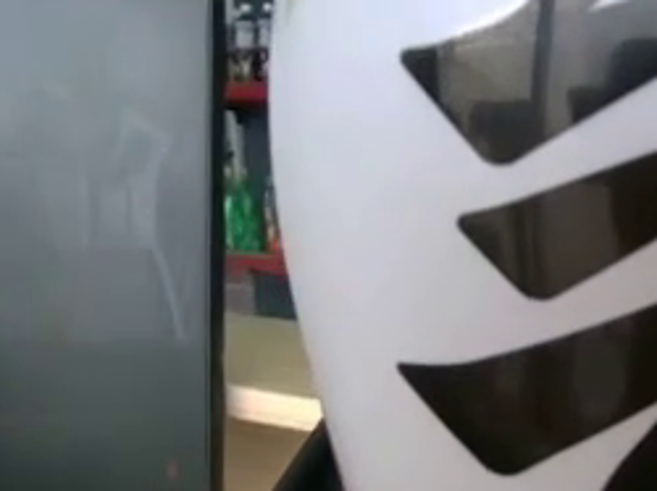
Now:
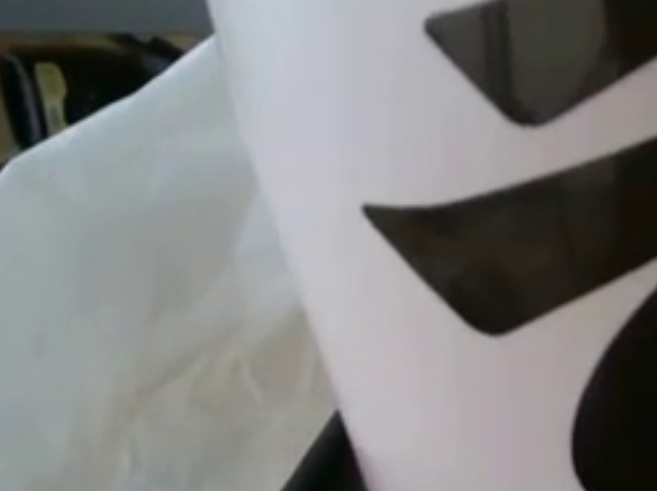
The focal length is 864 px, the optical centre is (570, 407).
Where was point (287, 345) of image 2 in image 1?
out of view
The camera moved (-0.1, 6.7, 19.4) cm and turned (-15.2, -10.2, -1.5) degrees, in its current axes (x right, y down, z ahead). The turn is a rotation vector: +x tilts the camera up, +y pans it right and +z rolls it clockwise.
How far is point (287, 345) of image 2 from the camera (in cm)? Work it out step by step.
Match in image 1: out of view, so can't triangulate
Estimated depth ≈ 14.4 cm
